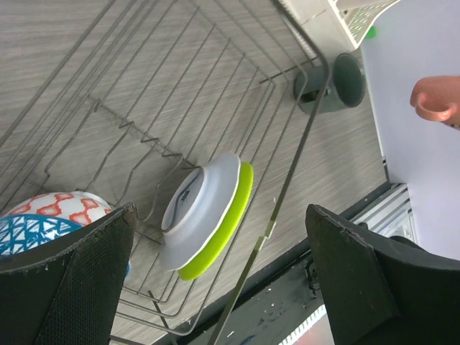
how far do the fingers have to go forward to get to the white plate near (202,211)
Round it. 0.06m
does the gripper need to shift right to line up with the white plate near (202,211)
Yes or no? no
